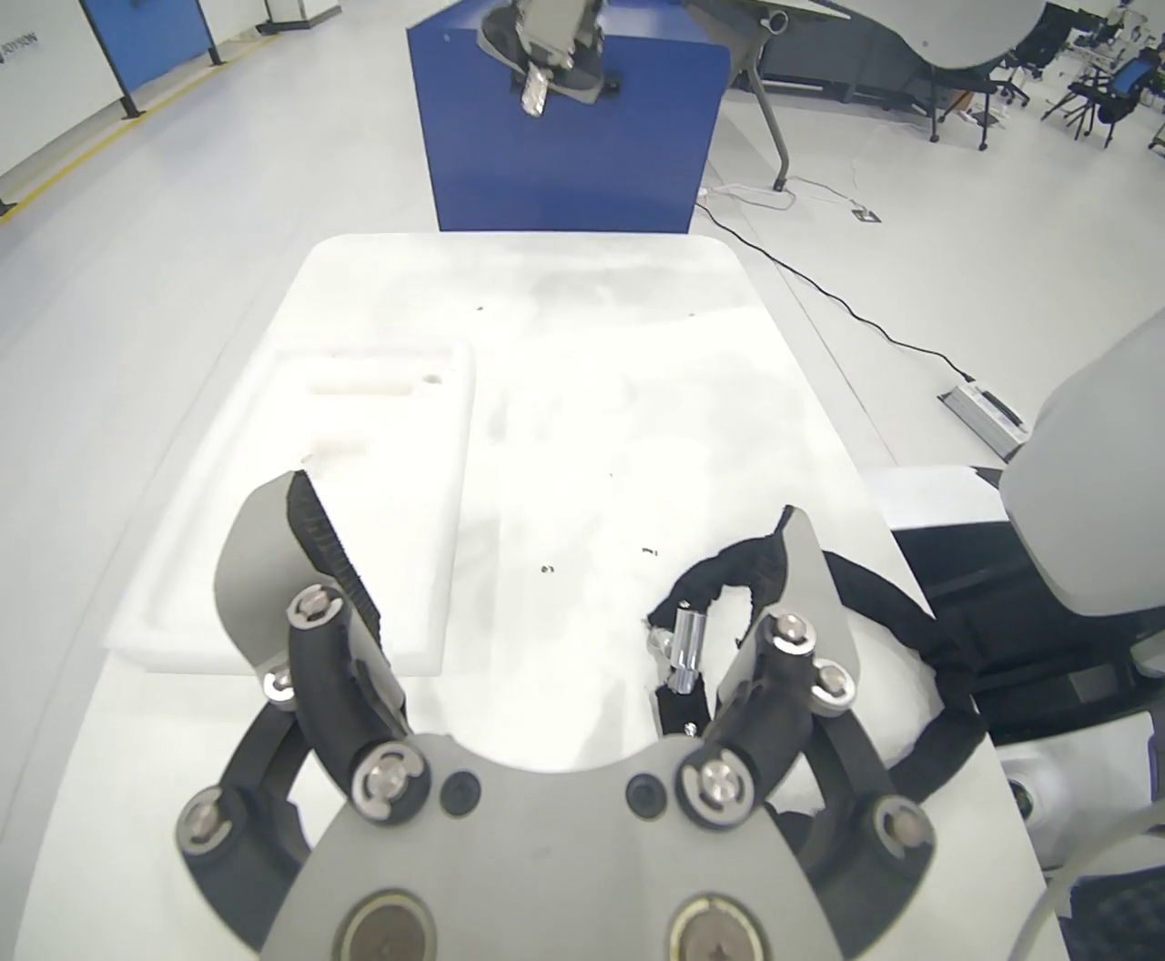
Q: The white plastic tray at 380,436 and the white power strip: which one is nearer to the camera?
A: the white plastic tray
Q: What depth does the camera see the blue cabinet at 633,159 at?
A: 0.597 m
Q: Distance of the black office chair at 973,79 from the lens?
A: 2.933 m
